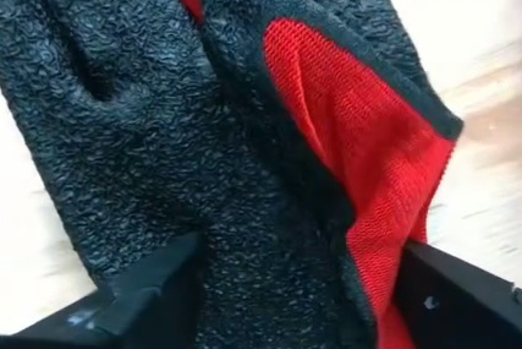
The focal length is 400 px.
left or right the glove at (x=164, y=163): Left.
